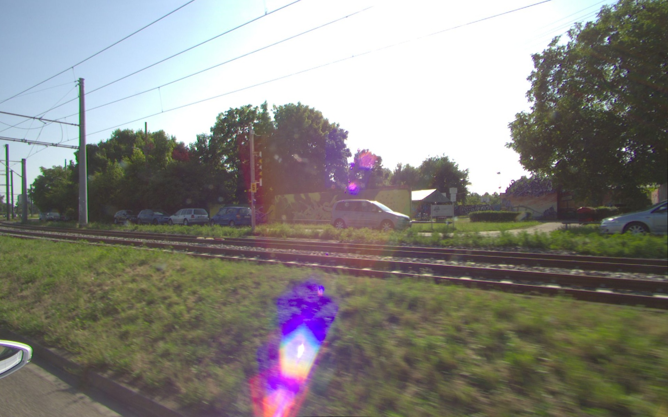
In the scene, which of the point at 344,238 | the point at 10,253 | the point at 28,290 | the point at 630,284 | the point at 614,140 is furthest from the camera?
the point at 614,140

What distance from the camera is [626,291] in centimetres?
501

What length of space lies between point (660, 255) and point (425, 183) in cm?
6435

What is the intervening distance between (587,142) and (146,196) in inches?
1424

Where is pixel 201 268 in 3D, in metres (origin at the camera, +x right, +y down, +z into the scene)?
(-2.02, 0.79, 5.20)

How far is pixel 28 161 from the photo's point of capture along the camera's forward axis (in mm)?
40202

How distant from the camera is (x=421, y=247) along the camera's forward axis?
10.5 metres

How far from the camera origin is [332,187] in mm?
46204

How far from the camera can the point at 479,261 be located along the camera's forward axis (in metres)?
7.54

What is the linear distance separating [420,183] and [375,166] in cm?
1995

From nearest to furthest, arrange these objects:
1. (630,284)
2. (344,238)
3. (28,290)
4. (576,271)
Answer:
(630,284) → (28,290) → (576,271) → (344,238)

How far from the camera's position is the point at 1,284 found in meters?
5.57

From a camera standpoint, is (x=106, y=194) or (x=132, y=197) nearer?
(x=132, y=197)

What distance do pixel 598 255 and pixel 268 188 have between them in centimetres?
4203

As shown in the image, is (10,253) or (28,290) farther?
(10,253)

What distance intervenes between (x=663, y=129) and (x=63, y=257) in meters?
24.2

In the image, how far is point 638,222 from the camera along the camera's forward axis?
12.4 meters

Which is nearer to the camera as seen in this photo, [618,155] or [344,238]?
[344,238]

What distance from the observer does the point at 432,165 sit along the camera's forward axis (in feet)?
233

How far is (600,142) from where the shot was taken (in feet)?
59.6

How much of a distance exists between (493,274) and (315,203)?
88.3 ft

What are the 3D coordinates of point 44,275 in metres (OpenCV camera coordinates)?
(-4.95, 1.00, 5.83)

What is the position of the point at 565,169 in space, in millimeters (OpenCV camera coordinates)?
(13586, -2542, 20063)
